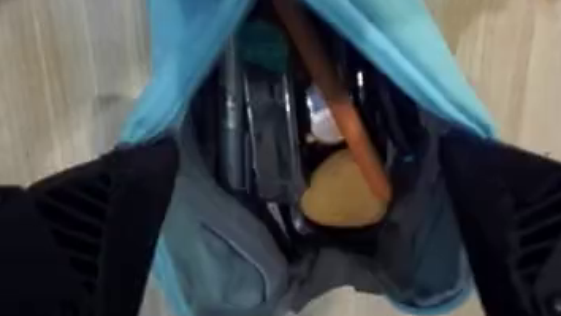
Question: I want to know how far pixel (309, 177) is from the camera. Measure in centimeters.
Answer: 26.5 cm

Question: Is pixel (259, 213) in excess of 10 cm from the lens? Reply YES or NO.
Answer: YES

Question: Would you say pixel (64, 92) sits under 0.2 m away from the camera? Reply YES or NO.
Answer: NO

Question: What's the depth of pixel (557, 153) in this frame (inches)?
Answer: 11.6 in

